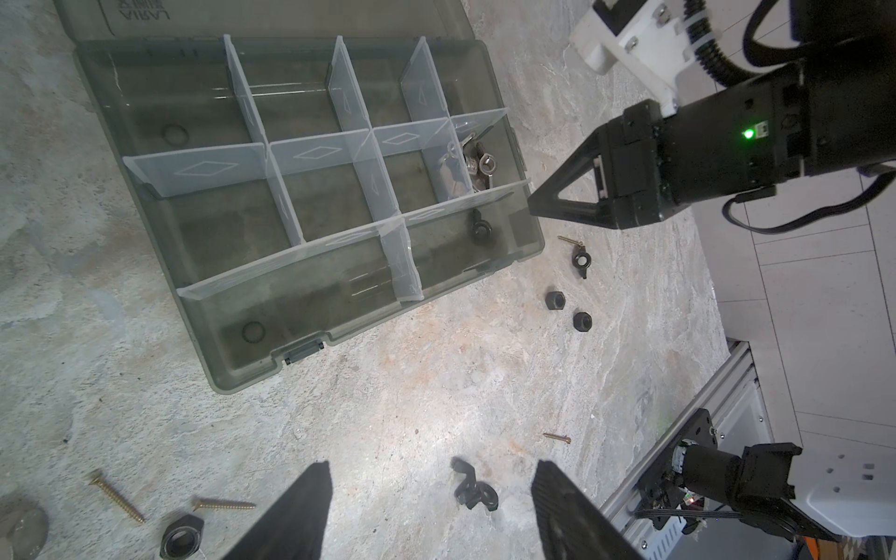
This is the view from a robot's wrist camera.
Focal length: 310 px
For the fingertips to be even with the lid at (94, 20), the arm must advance 18.6 cm.
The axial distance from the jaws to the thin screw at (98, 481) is 6.6 cm.
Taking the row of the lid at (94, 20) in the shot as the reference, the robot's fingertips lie below it.
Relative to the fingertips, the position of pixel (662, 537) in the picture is lower.
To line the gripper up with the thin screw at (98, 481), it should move 20.4 cm to the left and 9.2 cm down.
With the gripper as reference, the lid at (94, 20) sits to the left.
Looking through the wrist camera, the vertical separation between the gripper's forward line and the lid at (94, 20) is 14.5 cm up.
